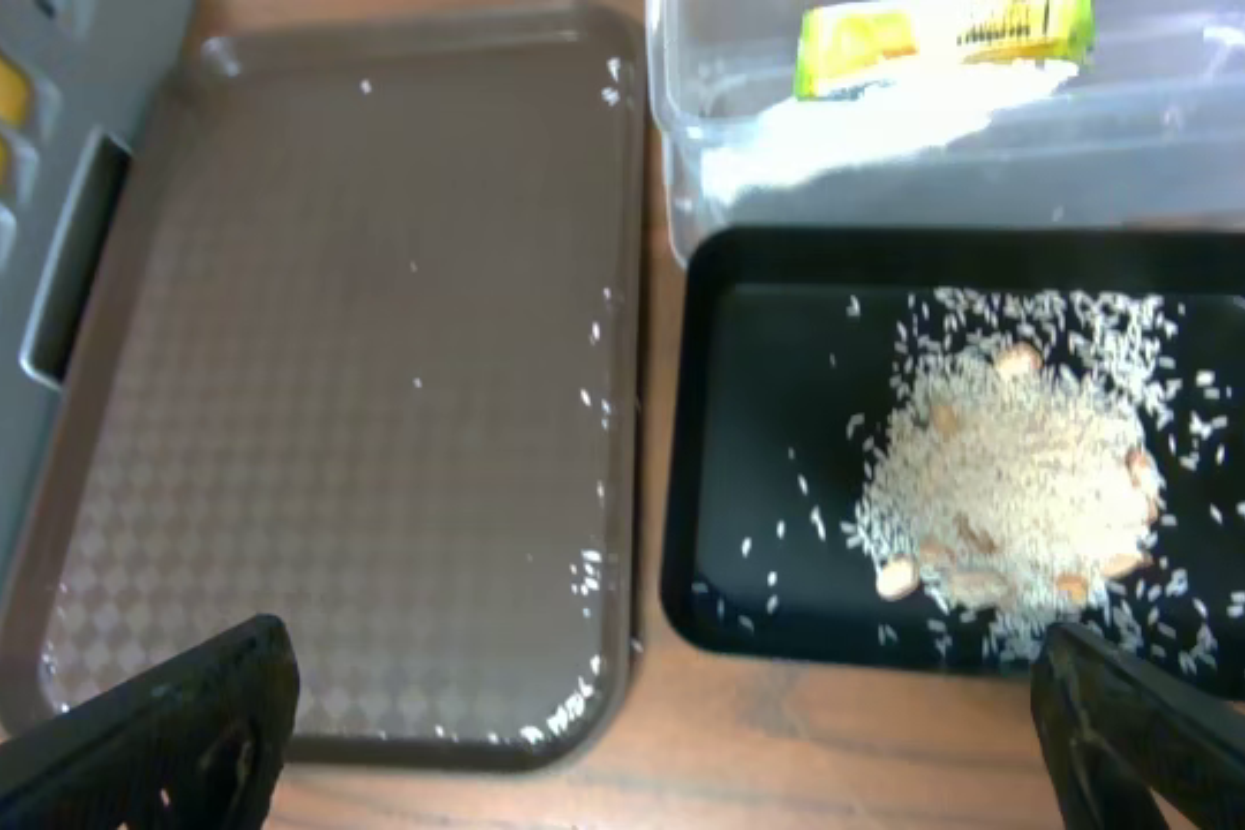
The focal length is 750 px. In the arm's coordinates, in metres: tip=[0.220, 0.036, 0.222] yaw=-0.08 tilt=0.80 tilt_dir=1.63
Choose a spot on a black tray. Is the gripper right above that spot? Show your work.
Black tray: pixel (787, 360)
Where the gripper would land: (732, 692)
Error right in the picture ≈ 0.030 m
Error up in the picture ≈ 0.148 m
Picture right, in the arm's axes = (cos(yaw), sin(yaw)) = (cos(-0.08), sin(-0.08)) = (0.997, -0.080)
Picture up, in the arm's axes = (-sin(yaw), cos(yaw)) = (0.080, 0.997)
Move = error right · picture right + error up · picture up = 0.030 · (0.997, -0.080) + 0.148 · (0.080, 0.997) = (0.042, 0.145) m
Target = tip + move = (0.220, 0.036) + (0.042, 0.145) = (0.262, 0.181) m
Distance to move = √(0.042² + 0.145²) = 0.151 m
Lined up (within 0.02 m)? 0.151 ≥ 0.02, so no
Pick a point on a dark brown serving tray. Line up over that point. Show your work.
Dark brown serving tray: pixel (342, 462)
Where the gripper would land: (732, 692)
Error right in the picture ≈ -0.187 m
Error up in the picture ≈ 0.103 m
Picture right, in the arm's axes = (cos(yaw), sin(yaw)) = (cos(-0.08), sin(-0.08)) = (0.997, -0.080)
Picture up, in the arm's axes = (-sin(yaw), cos(yaw)) = (0.080, 0.997)
Move = error right · picture right + error up · picture up = -0.187 · (0.997, -0.080) + 0.103 · (0.080, 0.997) = (-0.178, 0.118) m
Target = tip + move = (0.220, 0.036) + (-0.178, 0.118) = (0.042, 0.154) m
Distance to move = √((-0.178)² + 0.118²) = 0.214 m
Lined up to begin with (within 0.02 m)? 0.214 ≥ 0.02, so no
